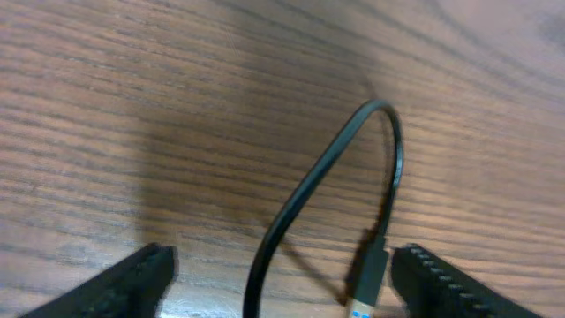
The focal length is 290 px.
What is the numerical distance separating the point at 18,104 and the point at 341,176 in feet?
0.465

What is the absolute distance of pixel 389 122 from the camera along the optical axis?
0.154 m

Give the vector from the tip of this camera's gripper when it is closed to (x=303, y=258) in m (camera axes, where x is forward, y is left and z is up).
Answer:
(0.042, -0.010, -0.014)

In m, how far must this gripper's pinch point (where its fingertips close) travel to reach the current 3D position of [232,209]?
0.044

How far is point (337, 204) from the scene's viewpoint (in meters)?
0.144

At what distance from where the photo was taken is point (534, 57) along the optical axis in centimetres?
18.4

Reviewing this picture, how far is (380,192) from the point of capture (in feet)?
0.492

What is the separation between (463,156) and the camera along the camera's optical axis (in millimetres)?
165

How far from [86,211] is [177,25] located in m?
0.090

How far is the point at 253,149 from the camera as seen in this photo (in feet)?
0.444

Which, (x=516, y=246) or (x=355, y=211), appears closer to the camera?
(x=355, y=211)

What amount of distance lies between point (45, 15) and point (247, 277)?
14.1cm

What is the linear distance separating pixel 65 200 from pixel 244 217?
7.3cm

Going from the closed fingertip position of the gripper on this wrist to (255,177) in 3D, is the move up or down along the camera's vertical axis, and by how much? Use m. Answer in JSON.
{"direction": "up", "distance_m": 0.025}

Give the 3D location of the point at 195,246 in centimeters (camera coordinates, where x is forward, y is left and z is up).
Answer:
(12.6, 3.9, -3.8)

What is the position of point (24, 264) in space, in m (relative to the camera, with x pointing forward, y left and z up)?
(0.110, 0.101, -0.041)

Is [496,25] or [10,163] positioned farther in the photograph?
[496,25]

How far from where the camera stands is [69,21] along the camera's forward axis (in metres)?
0.120

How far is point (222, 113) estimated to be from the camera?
13.3cm

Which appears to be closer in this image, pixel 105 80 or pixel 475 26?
pixel 105 80

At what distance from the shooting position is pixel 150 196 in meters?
0.123

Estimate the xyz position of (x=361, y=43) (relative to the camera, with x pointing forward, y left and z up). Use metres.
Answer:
(0.153, -0.041, 0.062)

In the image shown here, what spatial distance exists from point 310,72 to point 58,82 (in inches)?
4.35

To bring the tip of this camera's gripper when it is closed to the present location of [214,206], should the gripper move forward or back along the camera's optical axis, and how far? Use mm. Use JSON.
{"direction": "forward", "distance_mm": 34}

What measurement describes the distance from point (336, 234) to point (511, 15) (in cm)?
18.0
